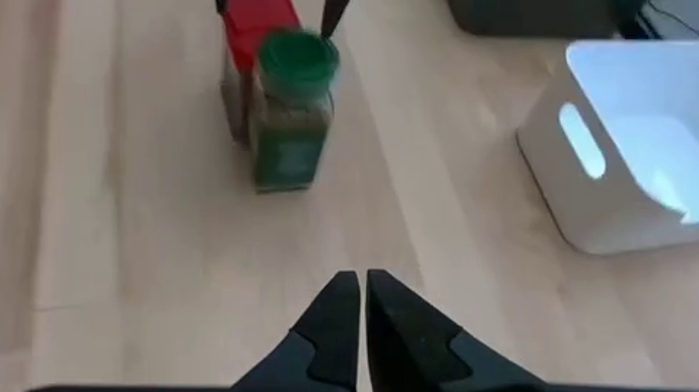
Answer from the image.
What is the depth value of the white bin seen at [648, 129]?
approximately 417 millimetres
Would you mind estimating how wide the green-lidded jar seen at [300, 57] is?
approximately 46 millimetres
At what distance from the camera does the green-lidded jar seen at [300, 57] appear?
approximately 245 millimetres
